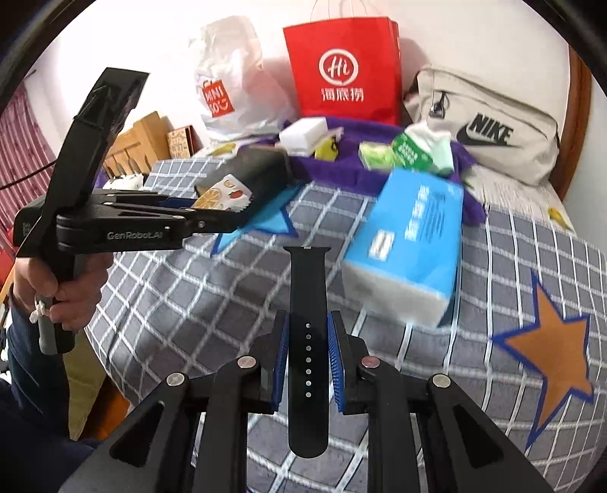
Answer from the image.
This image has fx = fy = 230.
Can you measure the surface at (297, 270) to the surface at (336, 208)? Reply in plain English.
I'd say 17.5cm.

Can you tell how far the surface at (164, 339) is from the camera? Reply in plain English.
I'd say 20.4cm.

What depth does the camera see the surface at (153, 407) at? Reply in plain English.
Maybe 5.0cm.

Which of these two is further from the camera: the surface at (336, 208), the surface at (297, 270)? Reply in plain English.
The surface at (336, 208) is further.

